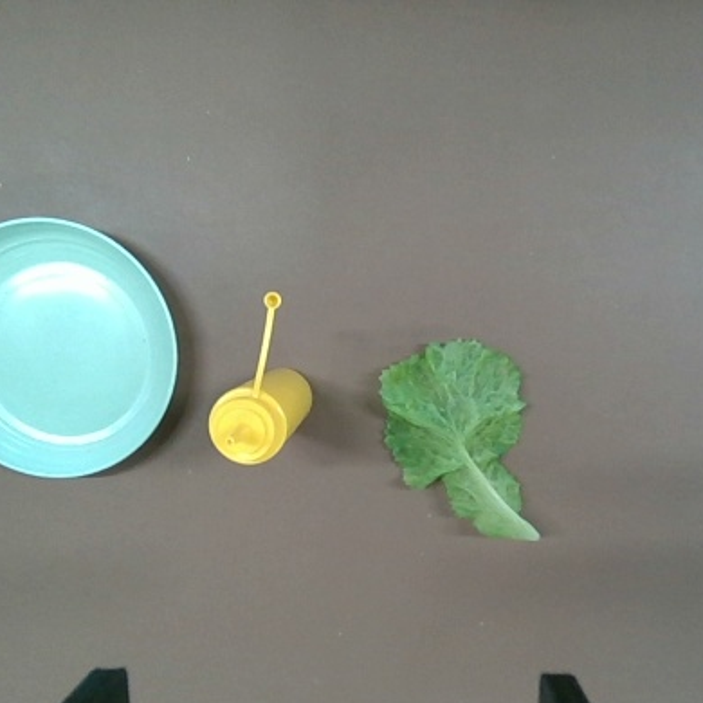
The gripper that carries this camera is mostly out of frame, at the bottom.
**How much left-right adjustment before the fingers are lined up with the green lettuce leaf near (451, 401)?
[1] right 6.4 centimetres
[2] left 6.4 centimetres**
1

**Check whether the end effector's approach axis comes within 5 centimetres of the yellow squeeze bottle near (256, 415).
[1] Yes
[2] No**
2

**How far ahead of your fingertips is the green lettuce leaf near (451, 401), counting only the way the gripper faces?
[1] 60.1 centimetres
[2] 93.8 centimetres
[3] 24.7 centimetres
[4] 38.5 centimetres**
4

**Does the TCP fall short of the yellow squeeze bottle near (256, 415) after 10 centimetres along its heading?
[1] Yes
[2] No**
1

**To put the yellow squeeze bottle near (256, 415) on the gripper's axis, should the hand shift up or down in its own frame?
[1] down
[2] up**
2

